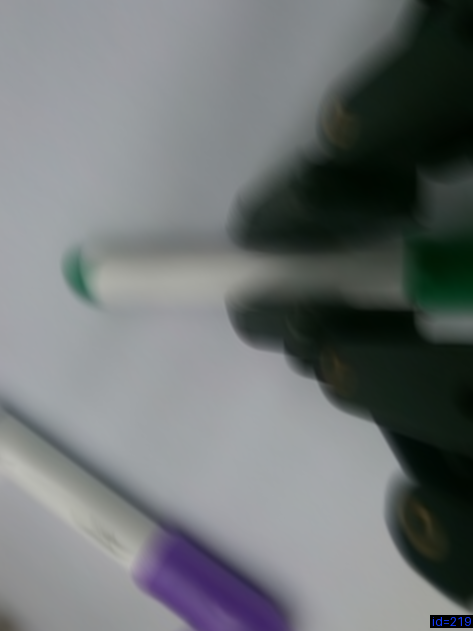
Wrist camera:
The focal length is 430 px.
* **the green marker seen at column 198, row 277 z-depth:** 9.4 cm.
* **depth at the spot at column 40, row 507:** 14.5 cm.
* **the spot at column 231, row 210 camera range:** 11.7 cm.
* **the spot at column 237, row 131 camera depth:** 11.5 cm.
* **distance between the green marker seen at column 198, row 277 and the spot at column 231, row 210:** 3.1 cm.
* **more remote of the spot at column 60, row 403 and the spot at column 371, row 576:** The spot at column 60, row 403.
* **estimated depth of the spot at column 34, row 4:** 12.9 cm.
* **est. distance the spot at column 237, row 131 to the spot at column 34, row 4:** 7.7 cm.
